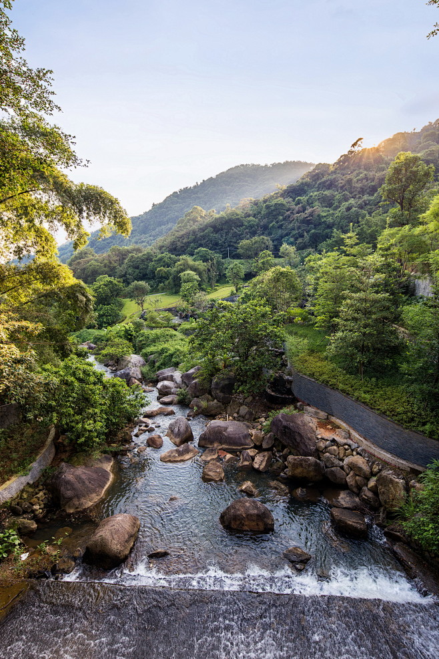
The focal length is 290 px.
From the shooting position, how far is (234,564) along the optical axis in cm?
751

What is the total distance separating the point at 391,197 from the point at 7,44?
2776 centimetres

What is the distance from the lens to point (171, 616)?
6.31 meters

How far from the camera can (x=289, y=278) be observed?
22.3 m

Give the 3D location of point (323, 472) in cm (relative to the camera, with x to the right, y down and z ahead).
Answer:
(378, 517, 1041)

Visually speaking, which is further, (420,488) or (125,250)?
(125,250)

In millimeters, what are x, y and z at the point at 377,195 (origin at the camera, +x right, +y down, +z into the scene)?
(33436, -28156, 60656)

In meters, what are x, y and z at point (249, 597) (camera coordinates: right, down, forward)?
(0.69, 6.22, 6.69)

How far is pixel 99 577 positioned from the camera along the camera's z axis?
7125 mm

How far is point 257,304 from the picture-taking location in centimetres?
1650

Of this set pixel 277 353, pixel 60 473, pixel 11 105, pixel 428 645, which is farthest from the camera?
pixel 277 353

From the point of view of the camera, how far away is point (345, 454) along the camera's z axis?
1062 centimetres

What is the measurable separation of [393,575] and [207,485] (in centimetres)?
591

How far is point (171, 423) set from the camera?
47.6ft

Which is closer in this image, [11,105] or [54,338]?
[11,105]

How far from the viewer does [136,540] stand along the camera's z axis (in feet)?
27.0

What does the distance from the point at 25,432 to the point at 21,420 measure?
0.67m

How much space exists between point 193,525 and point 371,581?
16.0 feet

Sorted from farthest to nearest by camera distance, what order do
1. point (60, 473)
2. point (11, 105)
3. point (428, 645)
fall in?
point (60, 473), point (11, 105), point (428, 645)

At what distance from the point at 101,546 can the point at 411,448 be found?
9518 mm

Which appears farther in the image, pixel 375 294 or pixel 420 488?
pixel 375 294

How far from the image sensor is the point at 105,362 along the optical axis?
2903cm

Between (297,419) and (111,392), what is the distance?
26.2 ft
